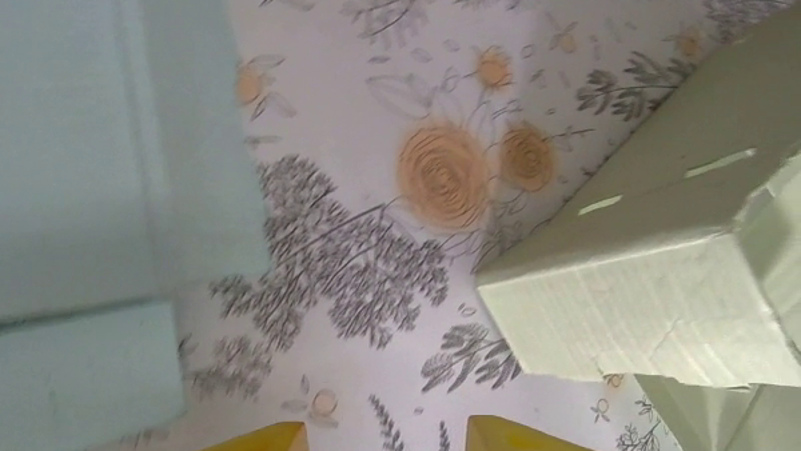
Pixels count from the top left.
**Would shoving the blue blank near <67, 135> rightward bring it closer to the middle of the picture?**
yes

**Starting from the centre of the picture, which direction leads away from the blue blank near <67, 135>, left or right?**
right

